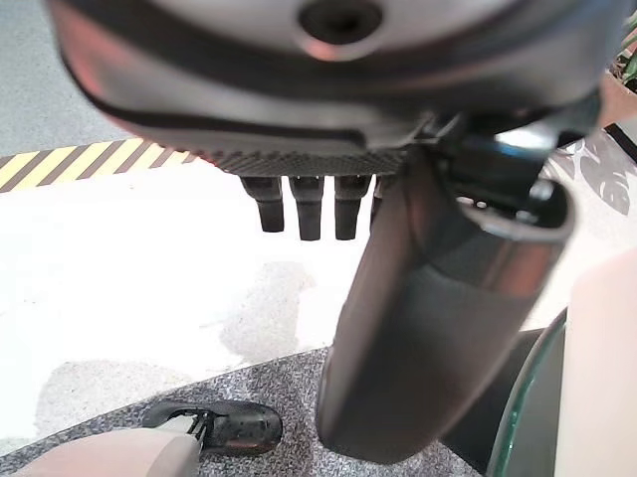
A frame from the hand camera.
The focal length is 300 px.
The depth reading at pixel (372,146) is 0.061m.
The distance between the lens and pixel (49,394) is 0.465m.
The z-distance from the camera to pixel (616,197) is 1.020m.
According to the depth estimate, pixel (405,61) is 0.047m from the camera.
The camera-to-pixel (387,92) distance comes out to 0.051m.
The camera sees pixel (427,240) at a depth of 0.060m.
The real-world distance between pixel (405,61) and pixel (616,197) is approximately 1.379m.
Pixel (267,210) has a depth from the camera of 0.154m.
